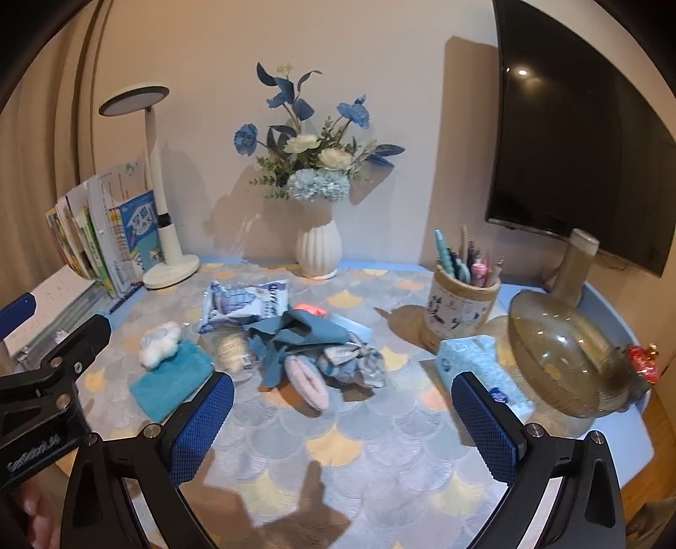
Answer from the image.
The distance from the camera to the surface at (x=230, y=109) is 410 millimetres.
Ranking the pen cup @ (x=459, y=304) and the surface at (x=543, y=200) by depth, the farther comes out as the surface at (x=543, y=200).
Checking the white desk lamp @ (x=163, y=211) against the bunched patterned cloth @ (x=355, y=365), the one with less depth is the bunched patterned cloth.
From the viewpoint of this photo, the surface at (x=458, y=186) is 484 millimetres away.
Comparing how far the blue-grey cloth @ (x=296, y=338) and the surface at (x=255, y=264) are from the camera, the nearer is the blue-grey cloth @ (x=296, y=338).
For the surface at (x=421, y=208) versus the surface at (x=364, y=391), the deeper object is the surface at (x=421, y=208).
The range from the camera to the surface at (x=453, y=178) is 476 millimetres.
